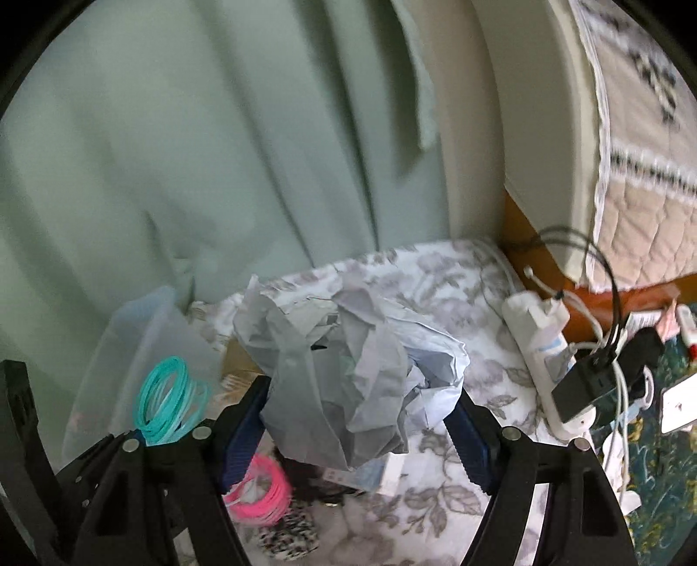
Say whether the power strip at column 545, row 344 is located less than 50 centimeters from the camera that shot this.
Yes
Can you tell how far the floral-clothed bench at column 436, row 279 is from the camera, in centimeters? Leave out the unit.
38.1
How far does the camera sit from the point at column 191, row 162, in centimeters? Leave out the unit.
28.4
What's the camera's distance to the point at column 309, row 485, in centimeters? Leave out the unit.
23.3
